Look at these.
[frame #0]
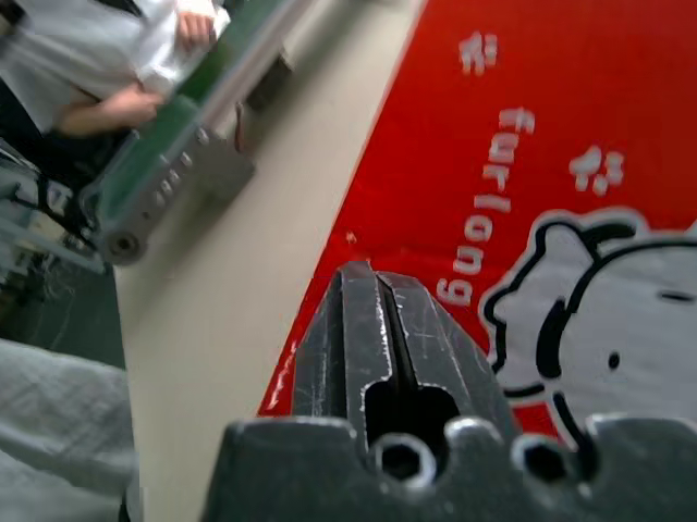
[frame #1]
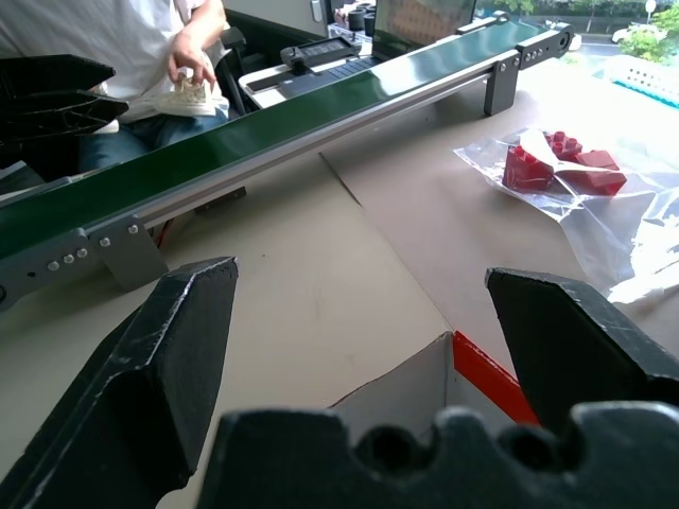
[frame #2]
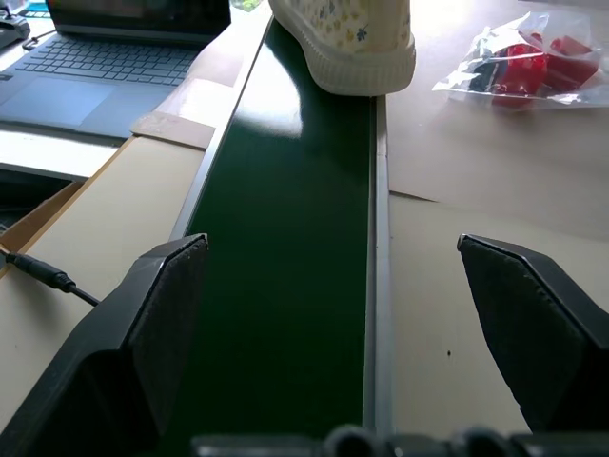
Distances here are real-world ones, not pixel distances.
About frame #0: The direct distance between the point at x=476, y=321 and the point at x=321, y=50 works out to 33.2 centimeters.
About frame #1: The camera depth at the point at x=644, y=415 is 5.0 centimeters.
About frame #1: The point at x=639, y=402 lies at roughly 5.8 centimeters from the camera.
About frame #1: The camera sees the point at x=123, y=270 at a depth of 34.5 centimeters.
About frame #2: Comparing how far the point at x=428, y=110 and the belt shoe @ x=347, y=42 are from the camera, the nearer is the belt shoe @ x=347, y=42.
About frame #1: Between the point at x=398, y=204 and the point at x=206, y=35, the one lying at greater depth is the point at x=206, y=35.
